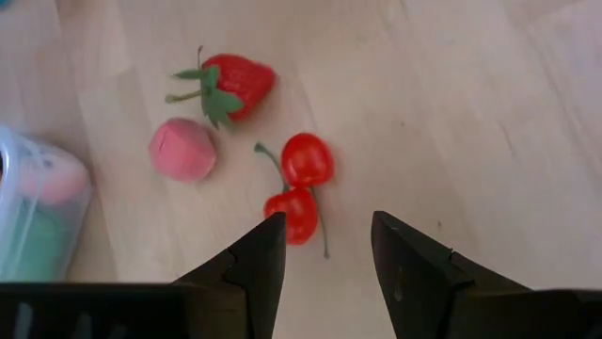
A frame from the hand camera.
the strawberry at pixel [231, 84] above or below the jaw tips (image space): above
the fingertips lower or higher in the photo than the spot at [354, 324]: higher
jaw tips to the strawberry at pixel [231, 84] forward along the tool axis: 4.4 centimetres
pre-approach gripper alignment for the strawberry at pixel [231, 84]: 4.2 centimetres left and 4.6 centimetres up
